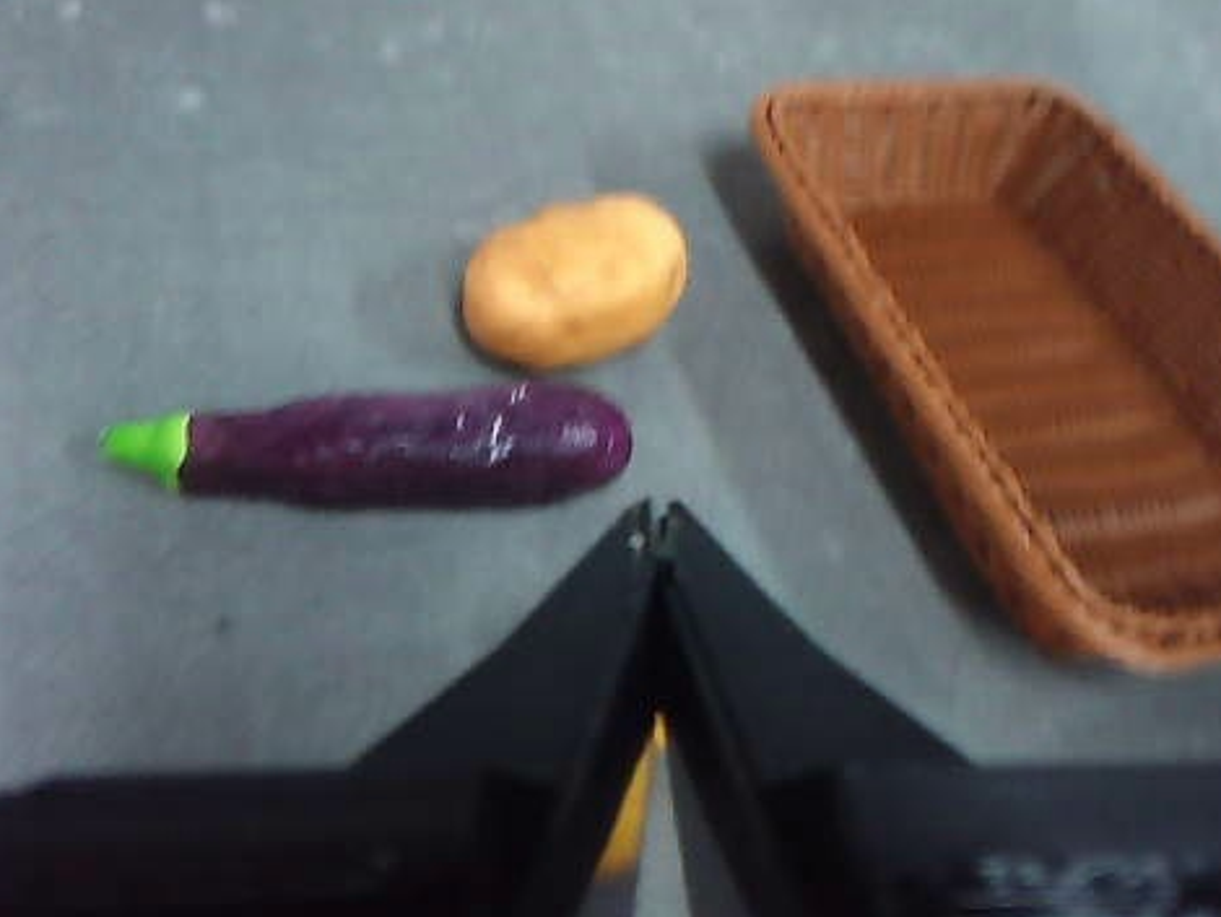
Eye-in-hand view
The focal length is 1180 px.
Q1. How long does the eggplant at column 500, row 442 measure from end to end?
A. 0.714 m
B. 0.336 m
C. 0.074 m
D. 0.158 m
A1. D

